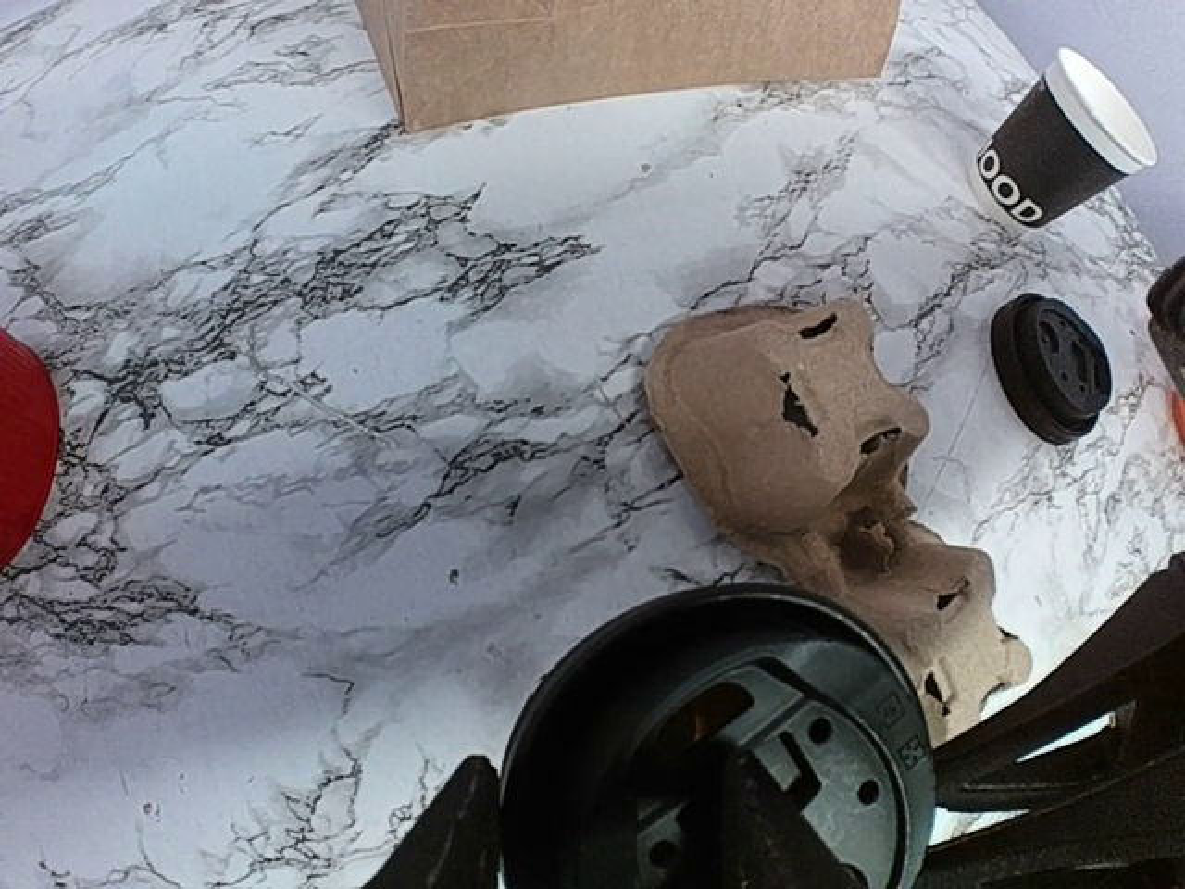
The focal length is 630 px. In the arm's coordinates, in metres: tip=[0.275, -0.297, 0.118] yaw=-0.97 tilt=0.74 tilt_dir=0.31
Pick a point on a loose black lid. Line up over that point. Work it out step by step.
Loose black lid: pixel (1050, 367)
Going straight down, the gripper lands at: (610, 782)
Gap right in the image ≈ 0.265 m
Gap up in the image ≈ 0.141 m
Image right, in the arm's axes = (cos(yaw), sin(yaw)) = (cos(-0.97), sin(-0.97)) = (0.565, -0.825)
Image up, in the arm's axes = (-sin(yaw), cos(yaw)) = (0.825, 0.565)
Move = gap right · image right + gap up · image up = 0.265 · (0.565, -0.825) + 0.141 · (0.825, 0.565) = (0.266, -0.139) m
Goal = tip + move = (0.275, -0.297) + (0.266, -0.139) = (0.541, -0.436) m
Length of the move = √(0.266² + (-0.139)²) = 0.300 m
Lined up before the move (within 0.02 m)? 0.300 ≥ 0.02, so no
